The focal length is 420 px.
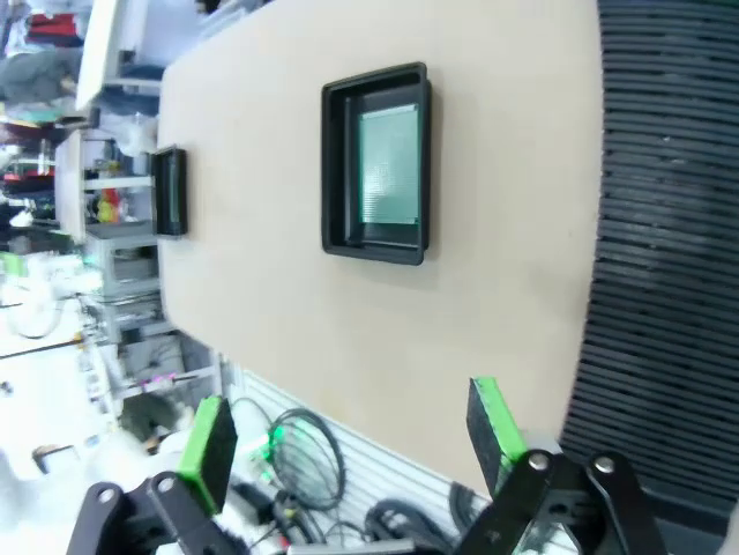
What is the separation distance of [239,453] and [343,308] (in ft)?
1.93

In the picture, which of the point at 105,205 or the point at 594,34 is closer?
the point at 594,34

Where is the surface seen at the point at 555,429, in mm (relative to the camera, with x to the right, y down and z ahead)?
(166, 128, 335)

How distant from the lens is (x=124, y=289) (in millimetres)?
2215

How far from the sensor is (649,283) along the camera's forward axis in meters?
0.25

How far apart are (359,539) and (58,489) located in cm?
63.0

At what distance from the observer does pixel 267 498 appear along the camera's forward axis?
39.86 inches

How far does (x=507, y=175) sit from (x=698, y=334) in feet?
0.67

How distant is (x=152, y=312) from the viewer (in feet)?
8.52

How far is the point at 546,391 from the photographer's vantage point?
338mm

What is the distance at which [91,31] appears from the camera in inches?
58.48

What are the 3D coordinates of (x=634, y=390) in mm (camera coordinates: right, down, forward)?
(198, 78, 265)

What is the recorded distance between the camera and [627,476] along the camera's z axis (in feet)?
0.27

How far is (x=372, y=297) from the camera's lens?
46.5 centimetres

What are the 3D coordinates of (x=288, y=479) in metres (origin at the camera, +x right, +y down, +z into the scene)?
(-0.199, 0.462, 0.921)

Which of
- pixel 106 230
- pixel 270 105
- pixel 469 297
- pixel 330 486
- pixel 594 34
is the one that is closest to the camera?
pixel 594 34

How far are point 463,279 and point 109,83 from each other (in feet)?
5.94

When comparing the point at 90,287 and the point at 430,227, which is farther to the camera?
the point at 90,287

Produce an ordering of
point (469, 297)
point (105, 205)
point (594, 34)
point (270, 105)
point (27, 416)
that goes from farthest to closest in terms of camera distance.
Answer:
1. point (105, 205)
2. point (27, 416)
3. point (270, 105)
4. point (469, 297)
5. point (594, 34)

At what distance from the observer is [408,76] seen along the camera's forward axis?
36.4 cm

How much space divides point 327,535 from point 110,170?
2.99 meters

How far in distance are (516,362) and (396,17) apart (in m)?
0.37

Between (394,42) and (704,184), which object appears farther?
(394,42)
